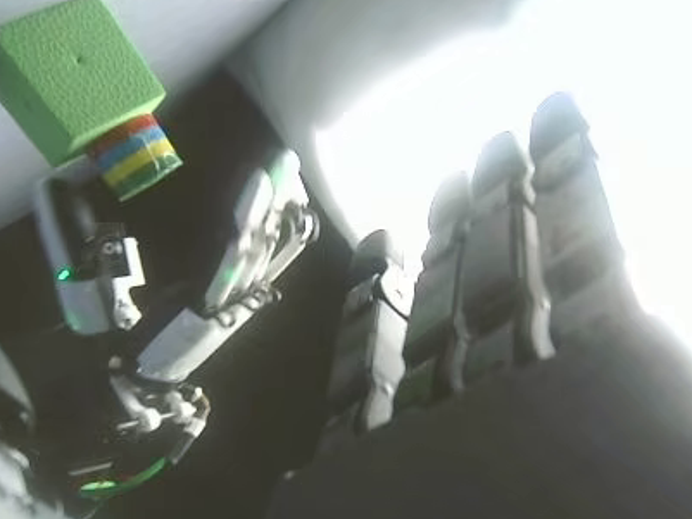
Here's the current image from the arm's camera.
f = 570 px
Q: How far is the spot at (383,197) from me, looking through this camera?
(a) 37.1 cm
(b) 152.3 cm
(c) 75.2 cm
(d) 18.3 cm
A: c
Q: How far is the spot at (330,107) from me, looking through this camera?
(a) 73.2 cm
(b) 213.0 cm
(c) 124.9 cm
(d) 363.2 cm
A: a
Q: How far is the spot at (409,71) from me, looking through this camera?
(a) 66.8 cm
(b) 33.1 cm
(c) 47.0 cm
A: a
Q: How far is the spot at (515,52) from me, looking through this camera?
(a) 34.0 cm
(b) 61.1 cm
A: b
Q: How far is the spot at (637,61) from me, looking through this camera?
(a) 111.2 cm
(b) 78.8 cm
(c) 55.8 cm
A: c
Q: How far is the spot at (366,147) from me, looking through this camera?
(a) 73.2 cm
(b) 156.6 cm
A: a
